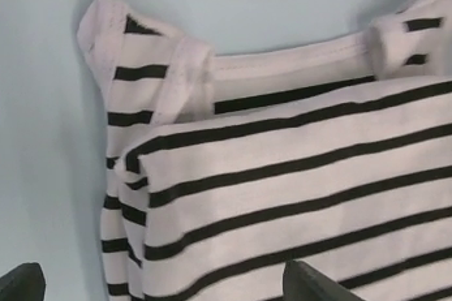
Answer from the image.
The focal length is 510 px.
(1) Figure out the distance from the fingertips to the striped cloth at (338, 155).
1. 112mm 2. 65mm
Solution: 1
